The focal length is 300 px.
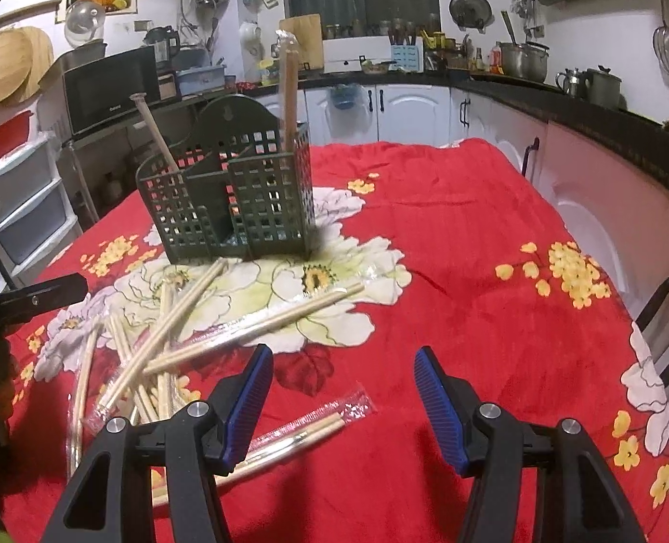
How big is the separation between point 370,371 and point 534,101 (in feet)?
1.64

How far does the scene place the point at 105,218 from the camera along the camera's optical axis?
18.64 inches

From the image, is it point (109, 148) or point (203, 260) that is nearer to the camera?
point (203, 260)

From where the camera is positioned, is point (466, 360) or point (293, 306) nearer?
point (466, 360)

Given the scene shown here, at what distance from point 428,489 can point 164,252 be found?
0.36m

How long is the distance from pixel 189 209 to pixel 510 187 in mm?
412

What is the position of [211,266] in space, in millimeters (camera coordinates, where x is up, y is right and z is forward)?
(6, -123, 280)

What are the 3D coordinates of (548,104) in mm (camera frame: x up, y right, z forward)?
(253, 316, 301)

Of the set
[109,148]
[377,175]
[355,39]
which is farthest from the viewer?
[355,39]

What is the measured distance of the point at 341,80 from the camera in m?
1.40

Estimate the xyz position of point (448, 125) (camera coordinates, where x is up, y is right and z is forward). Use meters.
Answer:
(0.811, 0.619, 1.405)

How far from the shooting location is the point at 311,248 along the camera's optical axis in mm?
295

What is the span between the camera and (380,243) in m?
0.28

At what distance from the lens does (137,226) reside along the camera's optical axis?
0.40 m

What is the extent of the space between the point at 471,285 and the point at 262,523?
224mm

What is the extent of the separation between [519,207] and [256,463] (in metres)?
0.38

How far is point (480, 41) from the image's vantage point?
4.476 feet

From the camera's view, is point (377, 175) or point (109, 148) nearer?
point (377, 175)

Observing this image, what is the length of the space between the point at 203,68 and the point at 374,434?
1.81 meters

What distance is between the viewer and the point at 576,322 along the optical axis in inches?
6.74

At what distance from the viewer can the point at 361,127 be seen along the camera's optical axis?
60.97 inches

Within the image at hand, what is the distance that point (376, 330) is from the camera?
0.20 metres

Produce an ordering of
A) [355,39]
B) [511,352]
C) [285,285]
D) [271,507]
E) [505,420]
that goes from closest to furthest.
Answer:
1. [505,420]
2. [271,507]
3. [511,352]
4. [285,285]
5. [355,39]
